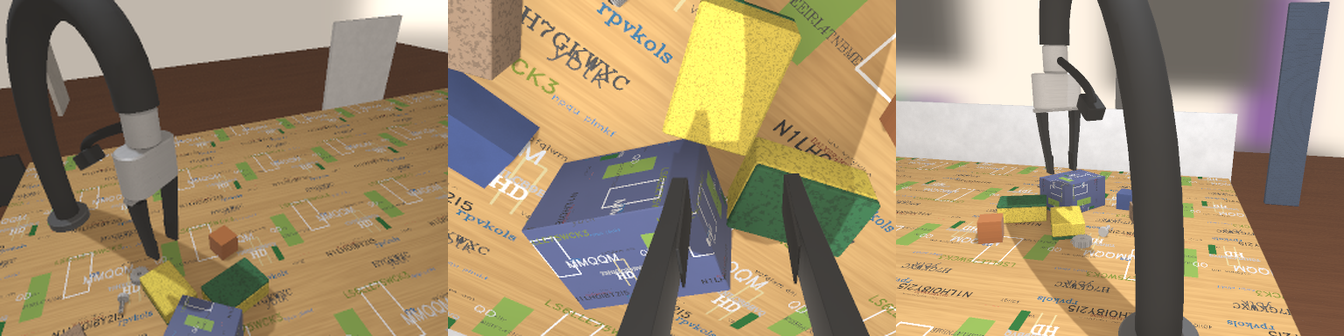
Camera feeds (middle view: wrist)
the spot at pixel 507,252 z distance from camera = 41.7cm
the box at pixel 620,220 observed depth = 25.5cm
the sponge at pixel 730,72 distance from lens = 21.7cm
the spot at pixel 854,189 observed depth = 26.3cm
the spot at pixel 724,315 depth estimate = 44.3cm
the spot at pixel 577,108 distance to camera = 29.0cm
